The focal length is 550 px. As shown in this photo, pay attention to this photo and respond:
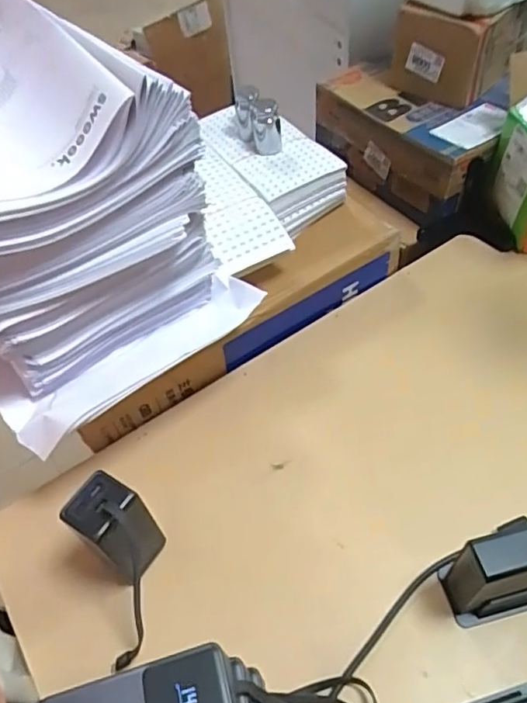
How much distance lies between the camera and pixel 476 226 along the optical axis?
0.856 metres

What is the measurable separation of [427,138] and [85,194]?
1.958 feet

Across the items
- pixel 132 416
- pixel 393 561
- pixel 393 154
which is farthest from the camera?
pixel 393 154

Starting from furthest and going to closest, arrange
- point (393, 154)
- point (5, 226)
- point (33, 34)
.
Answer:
1. point (393, 154)
2. point (33, 34)
3. point (5, 226)

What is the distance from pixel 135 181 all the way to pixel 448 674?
51.8 centimetres

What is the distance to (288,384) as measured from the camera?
0.686 m

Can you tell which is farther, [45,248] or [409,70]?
[409,70]

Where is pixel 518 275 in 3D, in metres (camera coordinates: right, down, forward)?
(0.376, -0.113, 0.802)

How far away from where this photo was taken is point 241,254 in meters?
0.665

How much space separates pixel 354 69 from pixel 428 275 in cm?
44.7

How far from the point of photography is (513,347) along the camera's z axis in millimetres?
733

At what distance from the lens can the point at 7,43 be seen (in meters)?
0.547

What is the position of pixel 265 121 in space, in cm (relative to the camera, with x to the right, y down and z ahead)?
(0.2, -31.7, 76.0)

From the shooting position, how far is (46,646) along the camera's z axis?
533 mm

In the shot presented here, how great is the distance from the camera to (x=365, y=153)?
93.1 cm

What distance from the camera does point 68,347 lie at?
1.767 ft

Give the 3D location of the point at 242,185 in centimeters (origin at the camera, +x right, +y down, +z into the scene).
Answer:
(-2.8, -22.1, 73.2)

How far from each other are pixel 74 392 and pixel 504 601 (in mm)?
458

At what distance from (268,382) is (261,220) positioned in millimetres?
201

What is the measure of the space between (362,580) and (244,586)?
12.8 cm

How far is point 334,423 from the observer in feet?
2.164
